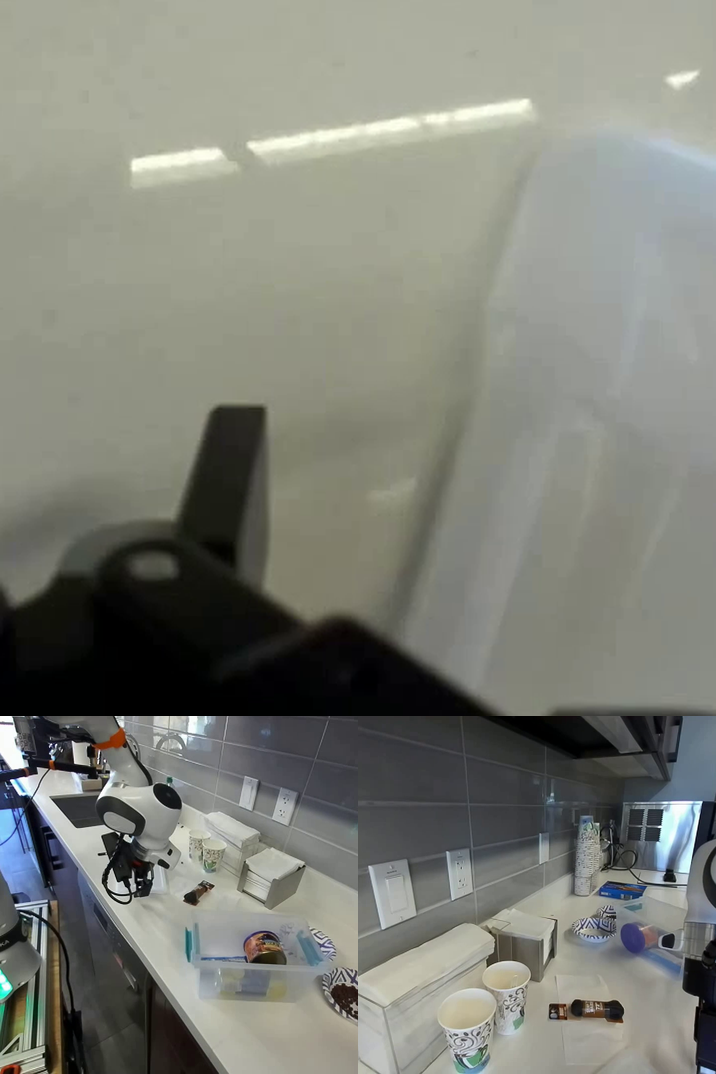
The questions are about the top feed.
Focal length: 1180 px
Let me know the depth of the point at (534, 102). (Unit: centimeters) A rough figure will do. Roughly 20 cm.
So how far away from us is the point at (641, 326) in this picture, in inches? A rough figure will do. It's roughly 9 in from the lens.
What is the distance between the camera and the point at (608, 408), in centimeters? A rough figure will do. I'd estimate 22 cm.
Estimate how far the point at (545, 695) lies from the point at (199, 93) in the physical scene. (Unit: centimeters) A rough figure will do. I'd say 13 cm.
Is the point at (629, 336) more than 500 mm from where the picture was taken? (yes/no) No
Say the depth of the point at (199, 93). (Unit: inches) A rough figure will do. Maybe 7 in.
